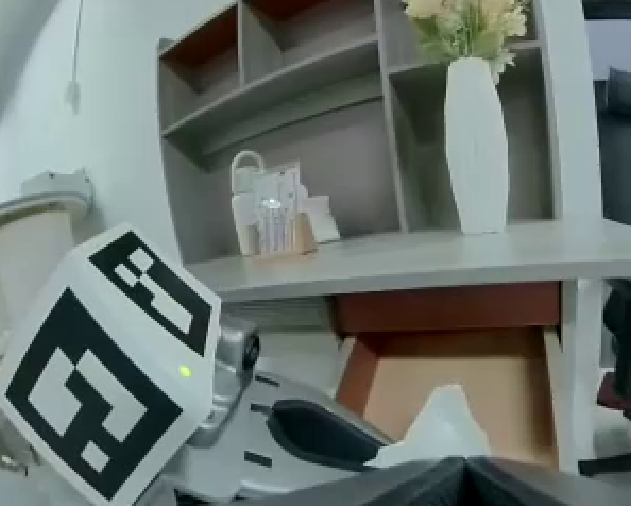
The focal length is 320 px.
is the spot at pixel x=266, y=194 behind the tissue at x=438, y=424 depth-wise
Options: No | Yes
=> Yes
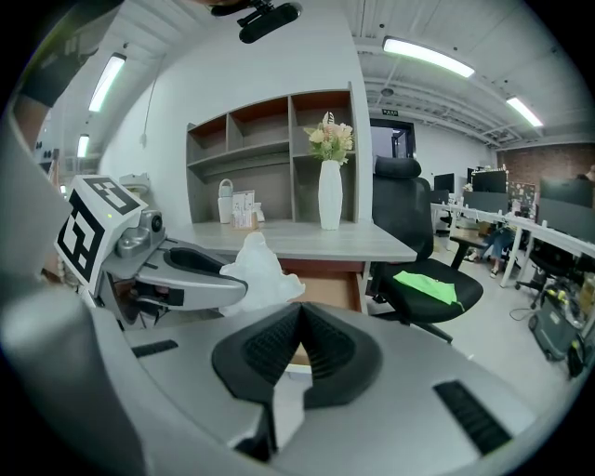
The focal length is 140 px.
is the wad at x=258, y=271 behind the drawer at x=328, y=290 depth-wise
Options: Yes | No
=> No
